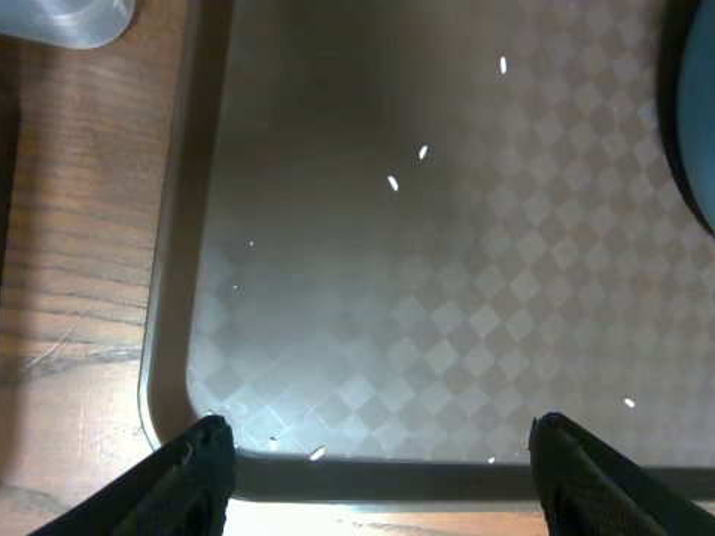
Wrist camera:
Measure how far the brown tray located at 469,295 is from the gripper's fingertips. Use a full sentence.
Distance from the claw tips to the brown tray located at 469,295 is estimated at 123 mm.
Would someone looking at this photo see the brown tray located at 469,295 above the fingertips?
Yes.
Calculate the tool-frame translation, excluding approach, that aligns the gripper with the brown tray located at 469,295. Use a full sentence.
Aligning the claw with the brown tray located at 469,295 in the tool frame takes 40 mm right and 30 mm down.
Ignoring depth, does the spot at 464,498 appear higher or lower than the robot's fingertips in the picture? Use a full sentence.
The spot at 464,498 is lower in the picture.
